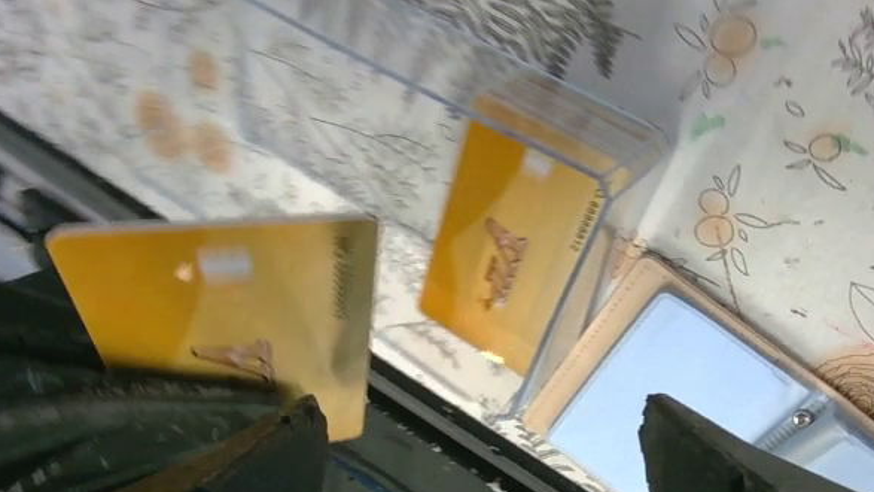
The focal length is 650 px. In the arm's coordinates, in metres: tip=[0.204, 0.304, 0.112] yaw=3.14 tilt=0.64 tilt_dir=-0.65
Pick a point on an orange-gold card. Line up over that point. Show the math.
Orange-gold card: pixel (215, 297)
Spot straight below the gripper: (644, 246)
Offset right in the image: about -0.043 m
Offset up in the image: about 0.031 m (measured parallel to the ground, though from here the point appears below the landing spot)
Image right, in the arm's axes = (cos(yaw), sin(yaw)) = (cos(3.14), sin(3.14)) = (-1.000, 0.002)
Image up, in the arm's axes = (-sin(yaw), cos(yaw)) = (-0.002, -1.000)
Move = offset right * image right + offset up * image up = -0.043 * (-1.000, 0.002) + 0.031 * (-0.002, -1.000) = (0.043, -0.031) m
New position = tip + move = (0.204, 0.304) + (0.043, -0.031) = (0.247, 0.273) m
Length of the move = sqrt(0.043^2 + (-0.031)^2) = 0.053 m
Lined up before moving (within 0.02 m)? 0.053 >= 0.02, so no
